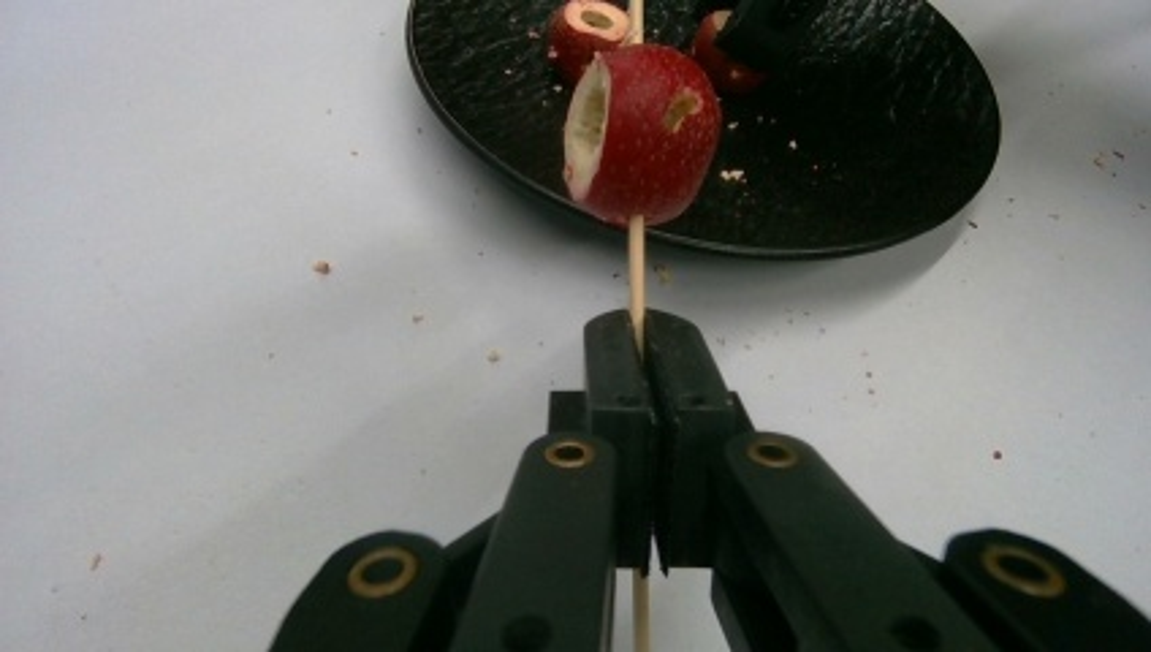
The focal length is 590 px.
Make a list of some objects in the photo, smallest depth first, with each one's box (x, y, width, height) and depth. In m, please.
red fruit piece: [565, 43, 157, 182], 0.094 m
black plate: [407, 0, 592, 258], 0.208 m

